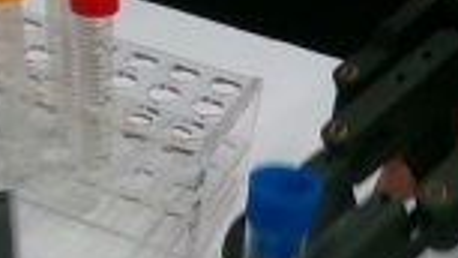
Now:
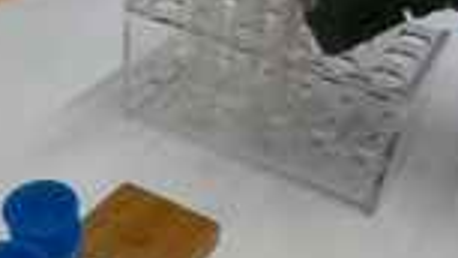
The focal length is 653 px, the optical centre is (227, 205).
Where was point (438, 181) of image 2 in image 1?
hidden
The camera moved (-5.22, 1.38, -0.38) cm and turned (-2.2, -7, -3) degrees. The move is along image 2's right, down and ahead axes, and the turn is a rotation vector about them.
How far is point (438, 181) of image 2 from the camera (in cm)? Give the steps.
Match in image 1: hidden, so can't triangulate
Depth by eye ≈ 36.3 cm
